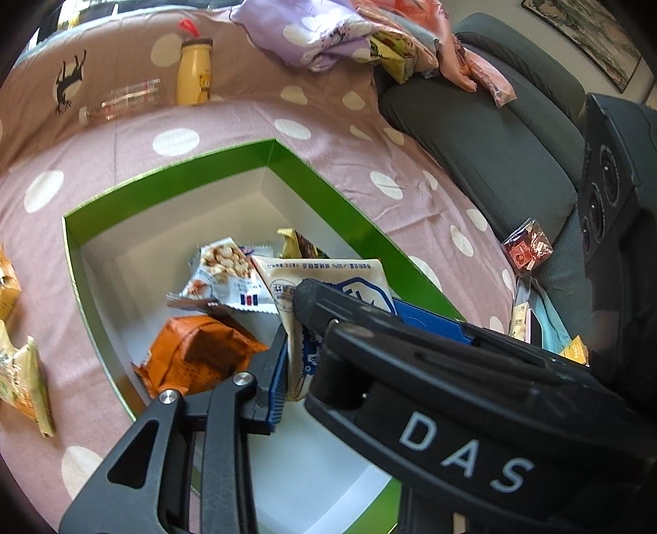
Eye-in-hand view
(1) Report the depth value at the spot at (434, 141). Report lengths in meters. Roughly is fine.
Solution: 0.58
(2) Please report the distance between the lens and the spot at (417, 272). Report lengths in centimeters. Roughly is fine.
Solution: 18
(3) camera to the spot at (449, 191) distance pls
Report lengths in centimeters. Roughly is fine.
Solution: 54
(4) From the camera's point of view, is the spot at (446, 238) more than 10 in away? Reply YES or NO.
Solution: YES.
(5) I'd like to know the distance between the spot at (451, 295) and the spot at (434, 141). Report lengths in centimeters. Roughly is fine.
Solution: 49
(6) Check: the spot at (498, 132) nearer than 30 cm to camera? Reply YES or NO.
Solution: NO.
